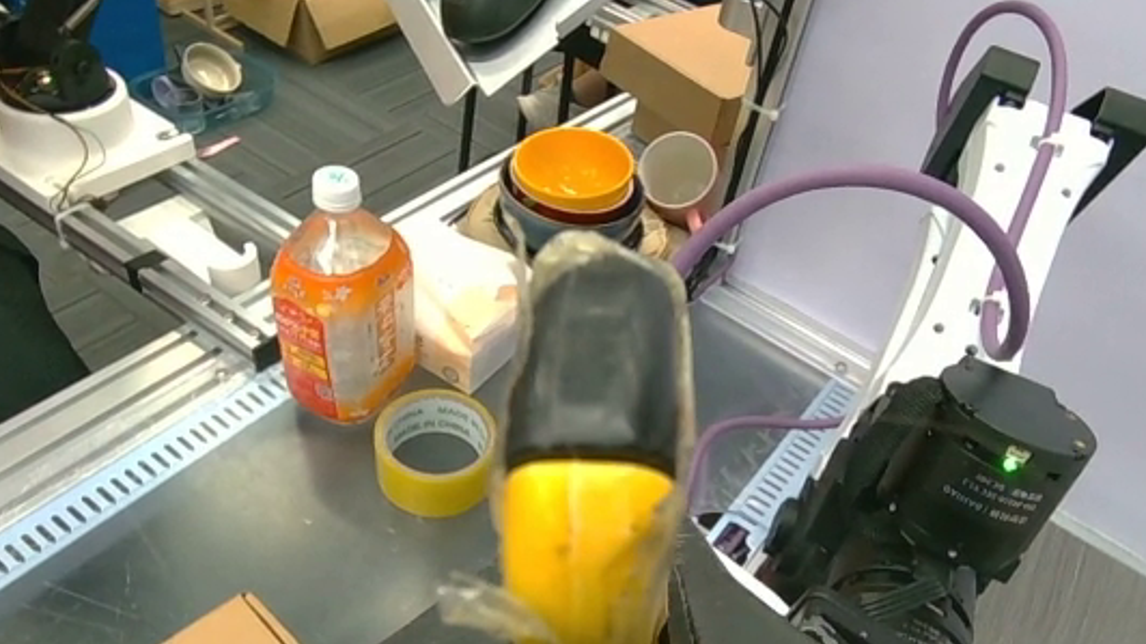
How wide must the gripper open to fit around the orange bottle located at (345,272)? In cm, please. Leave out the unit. 10
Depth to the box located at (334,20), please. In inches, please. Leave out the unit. 98
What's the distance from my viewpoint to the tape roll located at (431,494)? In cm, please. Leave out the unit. 62
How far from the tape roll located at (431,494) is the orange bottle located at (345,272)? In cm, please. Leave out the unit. 17
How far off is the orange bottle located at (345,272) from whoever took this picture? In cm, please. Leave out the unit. 57
